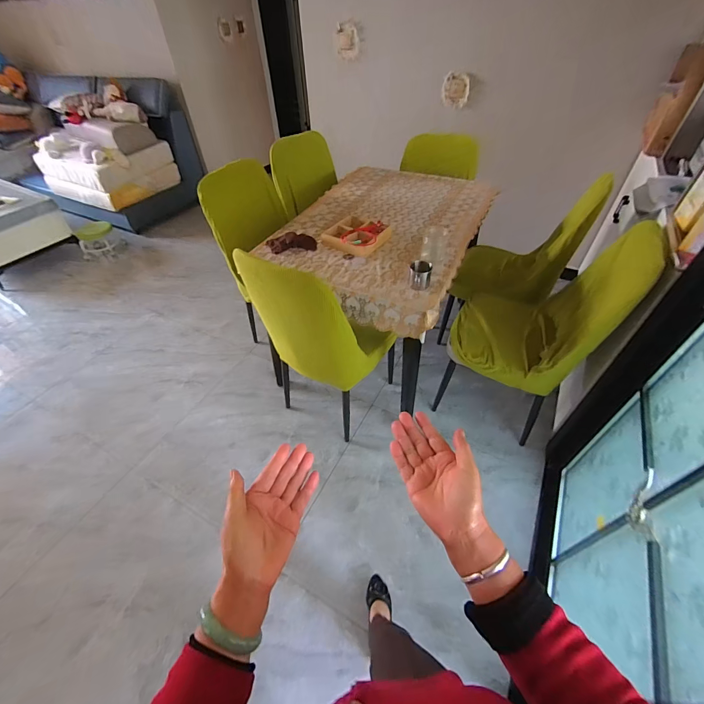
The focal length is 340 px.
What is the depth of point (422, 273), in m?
1.086
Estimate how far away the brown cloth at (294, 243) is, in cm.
134.0
